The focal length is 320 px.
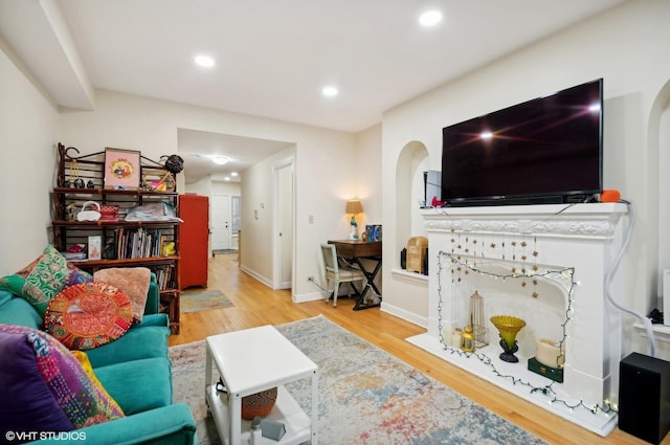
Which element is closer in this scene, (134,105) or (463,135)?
(463,135)

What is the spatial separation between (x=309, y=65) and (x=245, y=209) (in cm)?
467

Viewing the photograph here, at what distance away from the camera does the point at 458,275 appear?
2.94 metres

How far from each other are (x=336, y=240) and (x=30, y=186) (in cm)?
327

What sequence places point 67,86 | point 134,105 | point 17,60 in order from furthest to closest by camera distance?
point 134,105
point 67,86
point 17,60

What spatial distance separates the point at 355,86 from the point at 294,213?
1.97m

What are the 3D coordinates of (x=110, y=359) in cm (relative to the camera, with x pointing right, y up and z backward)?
(-117, -72, -165)

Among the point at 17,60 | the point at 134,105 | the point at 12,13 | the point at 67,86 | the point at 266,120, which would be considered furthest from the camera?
the point at 266,120

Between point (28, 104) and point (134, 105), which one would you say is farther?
point (134, 105)

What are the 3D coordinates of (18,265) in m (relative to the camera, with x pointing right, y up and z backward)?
(-2.17, -0.29, -2.17)

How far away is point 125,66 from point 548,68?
135 inches

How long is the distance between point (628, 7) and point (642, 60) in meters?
0.35

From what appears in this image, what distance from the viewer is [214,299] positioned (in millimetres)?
4555

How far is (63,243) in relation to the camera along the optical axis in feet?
9.95

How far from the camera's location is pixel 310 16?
6.86ft

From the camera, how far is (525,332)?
99.7 inches

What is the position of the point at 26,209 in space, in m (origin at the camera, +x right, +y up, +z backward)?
(-2.27, 0.09, -2.34)

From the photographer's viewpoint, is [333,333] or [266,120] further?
[266,120]

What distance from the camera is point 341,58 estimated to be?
2.63 metres

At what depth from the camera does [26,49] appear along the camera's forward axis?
204cm

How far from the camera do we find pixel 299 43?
241cm

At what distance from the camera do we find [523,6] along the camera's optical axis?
2010 mm

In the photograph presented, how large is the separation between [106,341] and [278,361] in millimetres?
1012
